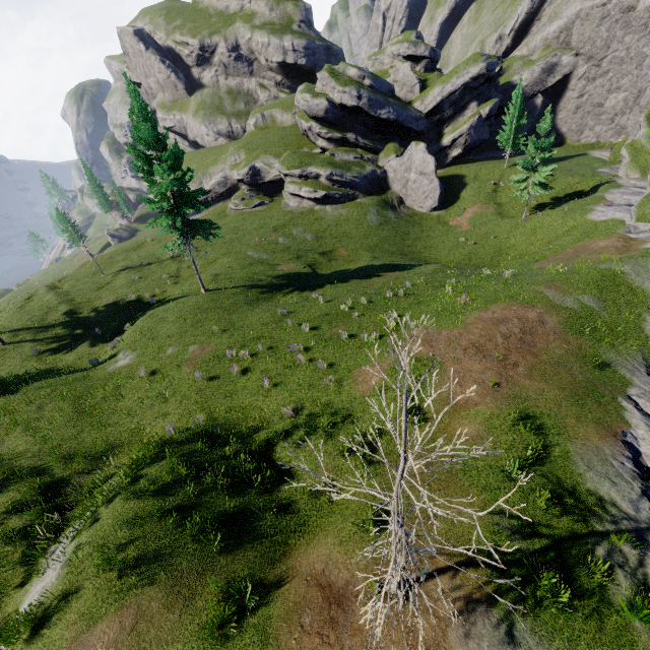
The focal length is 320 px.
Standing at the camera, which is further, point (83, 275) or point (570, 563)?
point (83, 275)

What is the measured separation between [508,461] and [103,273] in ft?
140

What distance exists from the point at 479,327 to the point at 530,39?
62.6m

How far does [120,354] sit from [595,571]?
25.2 meters

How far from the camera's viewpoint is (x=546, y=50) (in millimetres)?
49500

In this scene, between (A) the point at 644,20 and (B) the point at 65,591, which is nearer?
(B) the point at 65,591

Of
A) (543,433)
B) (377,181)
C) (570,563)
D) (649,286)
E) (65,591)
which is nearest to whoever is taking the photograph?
(570,563)

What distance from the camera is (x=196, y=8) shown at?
64000 mm

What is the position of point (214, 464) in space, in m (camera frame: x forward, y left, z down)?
(12.87, 4.36, 5.53)

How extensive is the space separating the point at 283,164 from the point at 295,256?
17.8 metres

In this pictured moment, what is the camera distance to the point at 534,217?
3716 centimetres

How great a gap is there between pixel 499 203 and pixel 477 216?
392cm

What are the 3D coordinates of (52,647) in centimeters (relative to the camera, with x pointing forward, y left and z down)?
(829, 696, 822)

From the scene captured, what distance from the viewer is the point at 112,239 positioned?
68.2m

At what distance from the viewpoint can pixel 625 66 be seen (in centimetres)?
4362

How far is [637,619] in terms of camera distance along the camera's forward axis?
743 centimetres

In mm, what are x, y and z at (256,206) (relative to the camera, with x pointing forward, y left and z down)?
(49188, 10375, -17907)

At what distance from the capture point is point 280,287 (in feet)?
99.5

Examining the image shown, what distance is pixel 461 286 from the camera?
2358cm

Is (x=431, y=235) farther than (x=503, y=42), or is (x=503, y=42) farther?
(x=503, y=42)

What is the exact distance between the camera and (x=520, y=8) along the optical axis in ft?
175

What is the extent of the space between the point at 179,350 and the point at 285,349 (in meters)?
7.43

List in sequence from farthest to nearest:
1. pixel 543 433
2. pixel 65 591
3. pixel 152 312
1. pixel 152 312
2. pixel 543 433
3. pixel 65 591
